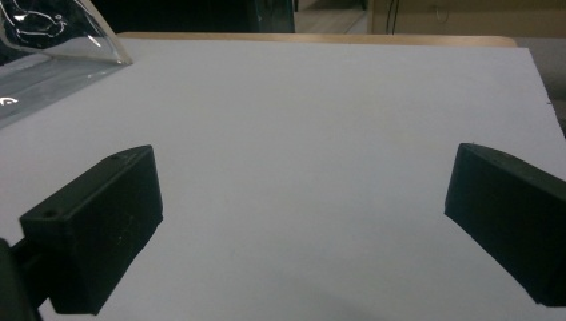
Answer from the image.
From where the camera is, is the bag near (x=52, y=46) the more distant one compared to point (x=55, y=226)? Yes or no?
Yes.
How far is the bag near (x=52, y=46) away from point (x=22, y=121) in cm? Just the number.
20.1
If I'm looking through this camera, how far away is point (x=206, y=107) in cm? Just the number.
30.9
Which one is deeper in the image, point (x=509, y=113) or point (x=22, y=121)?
point (x=22, y=121)
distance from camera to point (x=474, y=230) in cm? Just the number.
8.2
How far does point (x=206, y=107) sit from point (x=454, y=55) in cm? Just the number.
27.8
